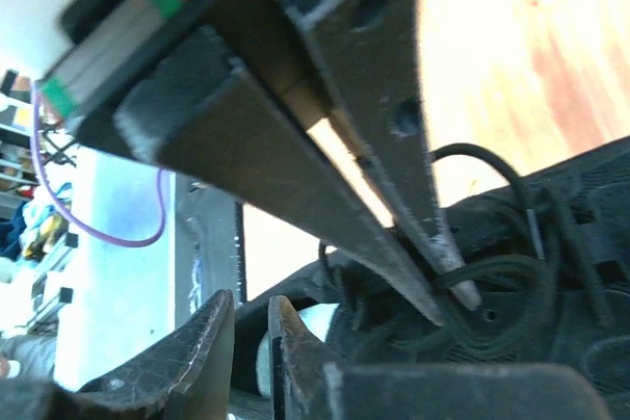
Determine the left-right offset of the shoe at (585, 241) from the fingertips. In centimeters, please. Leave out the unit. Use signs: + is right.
10.0
